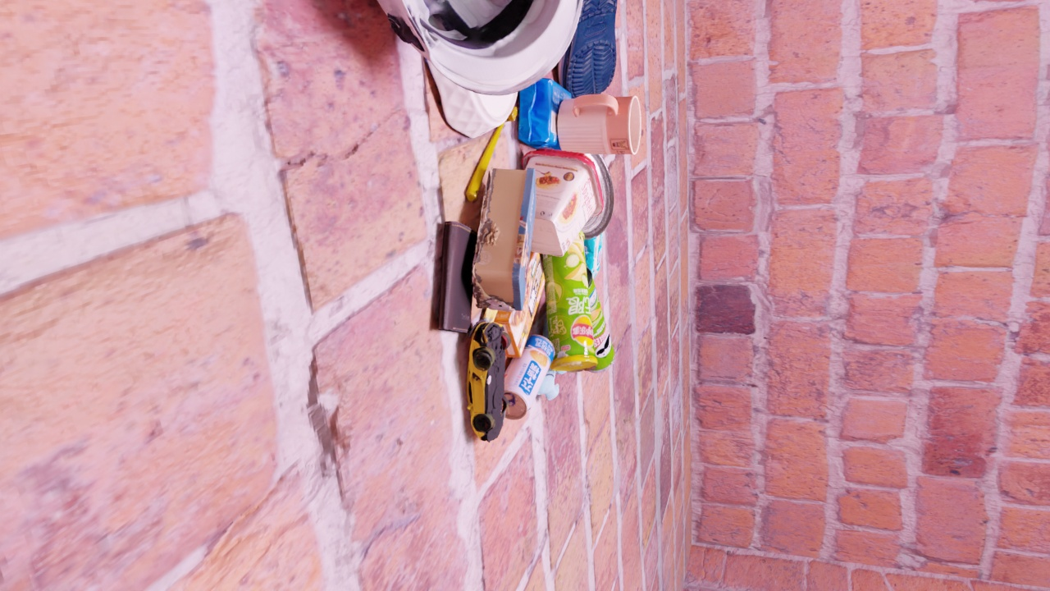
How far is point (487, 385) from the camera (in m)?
0.907
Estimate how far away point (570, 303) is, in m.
1.111
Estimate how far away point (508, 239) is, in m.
0.888
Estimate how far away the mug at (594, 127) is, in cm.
107.5
